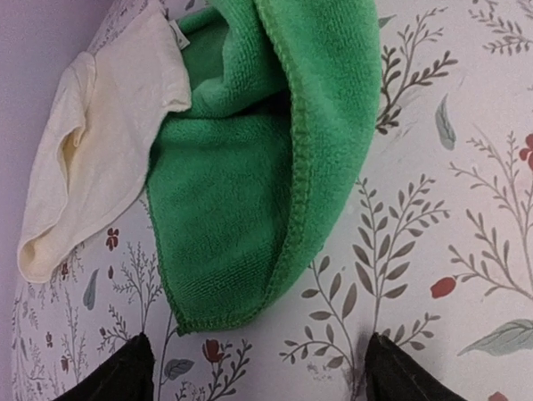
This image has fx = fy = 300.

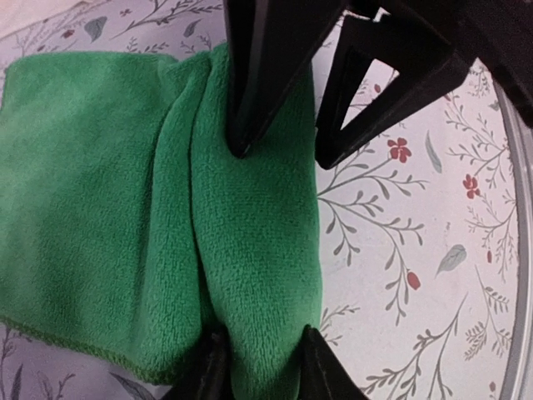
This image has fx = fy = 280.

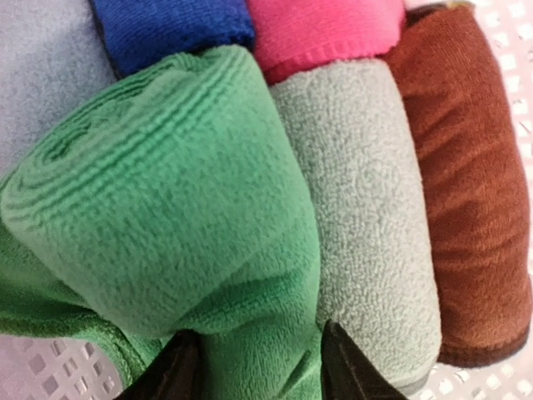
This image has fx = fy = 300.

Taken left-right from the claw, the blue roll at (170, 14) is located 0.025 m left.
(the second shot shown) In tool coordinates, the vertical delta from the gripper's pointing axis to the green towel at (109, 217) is 0.033 m up.
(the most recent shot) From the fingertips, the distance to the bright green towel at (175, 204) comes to 0.061 m.
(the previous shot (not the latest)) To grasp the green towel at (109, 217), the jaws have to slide left.
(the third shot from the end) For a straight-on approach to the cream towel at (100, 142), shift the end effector 0.135 m left and 0.032 m up.
